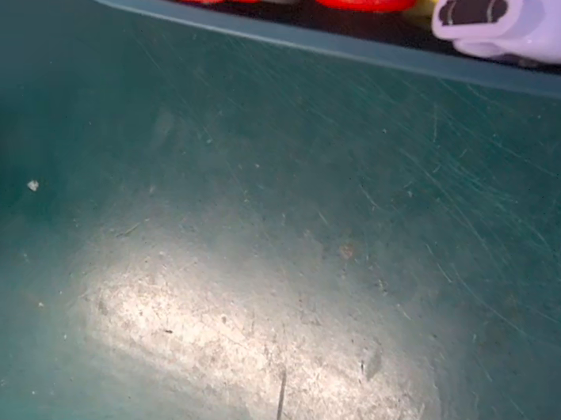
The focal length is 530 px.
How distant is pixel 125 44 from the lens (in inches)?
9.88

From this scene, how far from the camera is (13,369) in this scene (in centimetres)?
29.6

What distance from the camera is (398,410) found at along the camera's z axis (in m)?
0.251

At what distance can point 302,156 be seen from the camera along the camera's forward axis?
24.2 cm

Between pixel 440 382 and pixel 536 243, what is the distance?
2.73 inches

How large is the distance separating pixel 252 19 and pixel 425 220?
114 millimetres

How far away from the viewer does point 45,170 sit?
10.67 inches

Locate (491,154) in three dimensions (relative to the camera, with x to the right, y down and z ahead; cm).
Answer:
(8.4, -2.1, 22.7)

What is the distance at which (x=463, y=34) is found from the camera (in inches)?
5.79

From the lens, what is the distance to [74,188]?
10.59 inches

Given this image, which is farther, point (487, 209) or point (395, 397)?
point (395, 397)

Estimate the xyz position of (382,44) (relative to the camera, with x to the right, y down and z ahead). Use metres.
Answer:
(0.029, -0.046, 0.164)

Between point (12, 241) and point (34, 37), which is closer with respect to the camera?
point (34, 37)

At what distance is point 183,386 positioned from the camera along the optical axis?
27.3 centimetres

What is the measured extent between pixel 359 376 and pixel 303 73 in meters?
0.132

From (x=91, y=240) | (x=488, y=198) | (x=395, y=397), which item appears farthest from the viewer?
(x=91, y=240)

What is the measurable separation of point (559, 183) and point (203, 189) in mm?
149

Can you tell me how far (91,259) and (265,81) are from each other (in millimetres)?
126

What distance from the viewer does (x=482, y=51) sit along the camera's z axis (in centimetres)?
15.6

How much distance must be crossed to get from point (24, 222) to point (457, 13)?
0.235m

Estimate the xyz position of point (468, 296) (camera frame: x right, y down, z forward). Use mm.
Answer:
(79, 34, 237)

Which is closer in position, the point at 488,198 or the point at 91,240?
the point at 488,198

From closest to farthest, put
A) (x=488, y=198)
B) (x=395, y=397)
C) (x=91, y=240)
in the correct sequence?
(x=488, y=198) → (x=395, y=397) → (x=91, y=240)
